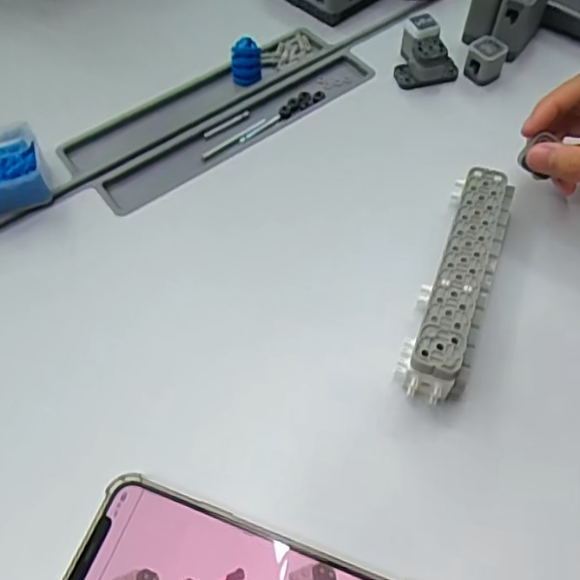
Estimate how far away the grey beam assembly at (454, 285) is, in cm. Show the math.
Opposite edges: (500, 170), (426, 398)
Real size ≈ 14.5 cm
Size in the image = √((500 - 426)² + (398 - 170)²) = 240 px
Focal length ≈ 560 px
Depth = focal length × real size / size in the image = 560 × 14.5 / 240 = 33.8 cm
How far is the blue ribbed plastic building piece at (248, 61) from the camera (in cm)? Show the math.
Opposite edges: (245, 36), (245, 86)
Real size ≈ 4.2 cm
Size in the image = 86 - 36 = 50 px
Depth = focal length × real size / size in the image = 560 × 4.2 / 50 = 47.0 cm
